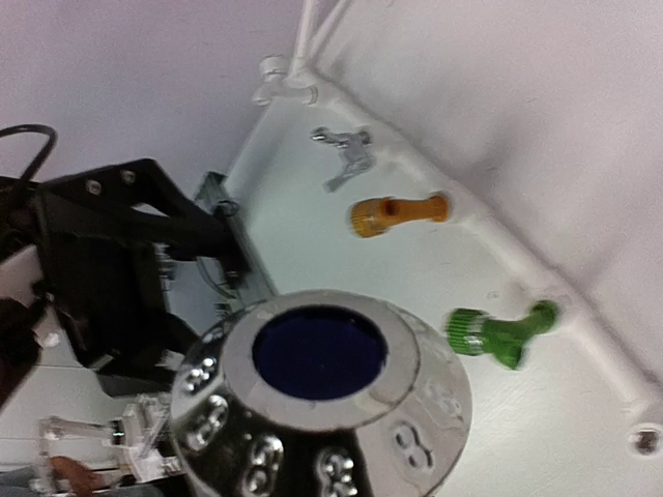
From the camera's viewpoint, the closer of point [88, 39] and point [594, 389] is point [594, 389].
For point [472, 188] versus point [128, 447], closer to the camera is point [472, 188].
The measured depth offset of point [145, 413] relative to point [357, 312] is eighty-seven centimetres.
